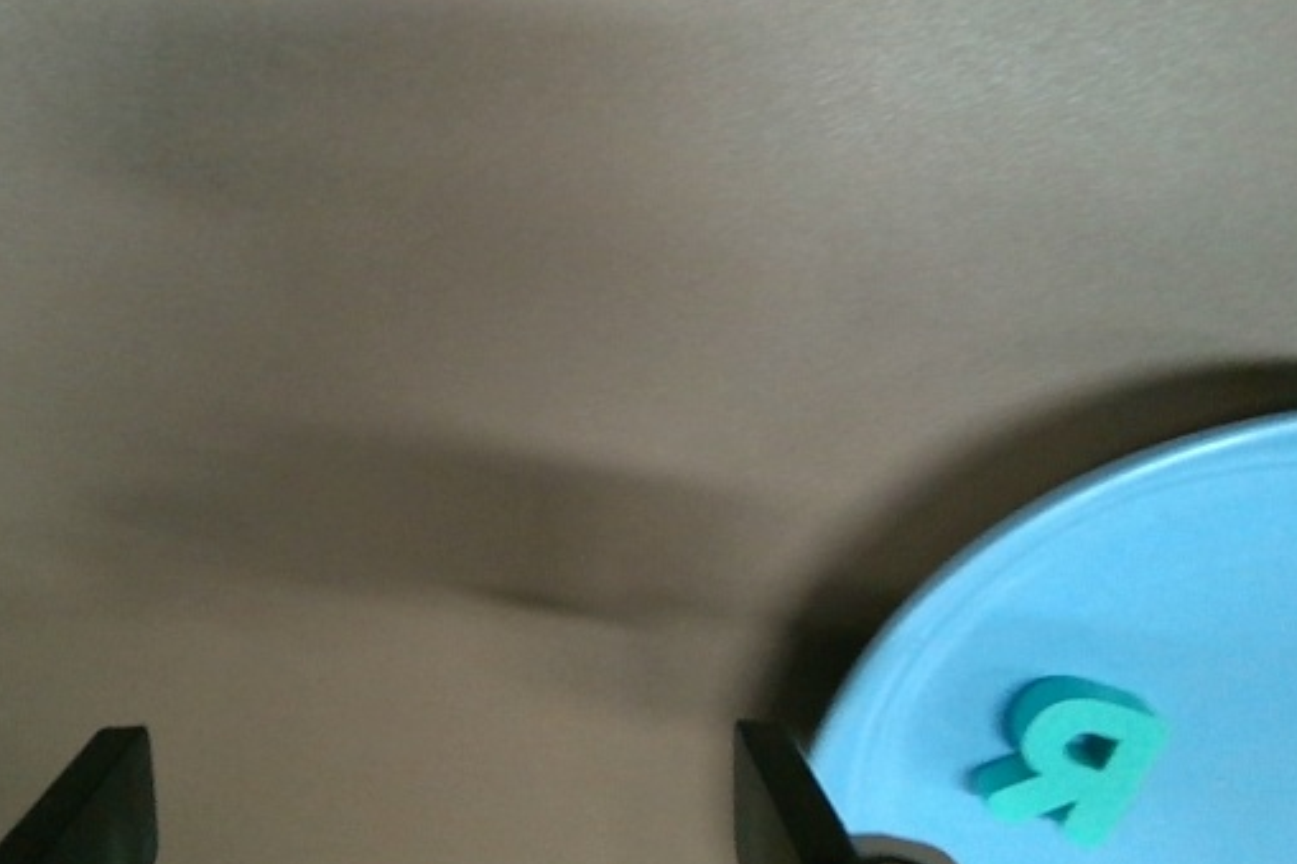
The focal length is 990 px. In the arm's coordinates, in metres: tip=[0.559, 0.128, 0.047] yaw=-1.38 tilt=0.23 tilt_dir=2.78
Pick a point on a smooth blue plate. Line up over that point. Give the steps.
Smooth blue plate: pixel (1158, 577)
Going straight down, the gripper lands at: (484, 586)
Gap right in the image ≈ 0.134 m
Gap up in the image ≈ 0.010 m
Image right, in the arm's axes = (cos(yaw), sin(yaw)) = (cos(-1.38), sin(-1.38)) = (0.190, -0.982)
Image up, in the arm's axes = (-sin(yaw), cos(yaw)) = (0.982, 0.190)
Move = gap right × image right + gap up × image up = 0.134 × (0.190, -0.982) + 0.010 × (0.982, 0.190) = (0.035, -0.130) m
New position = tip + move = (0.559, 0.128) + (0.035, -0.130) = (0.594, -0.002) m
Length of the move = √(0.035² + (-0.130)²) = 0.135 m
Lined up already (within 0.02 m)? 0.135 ≥ 0.02, so no
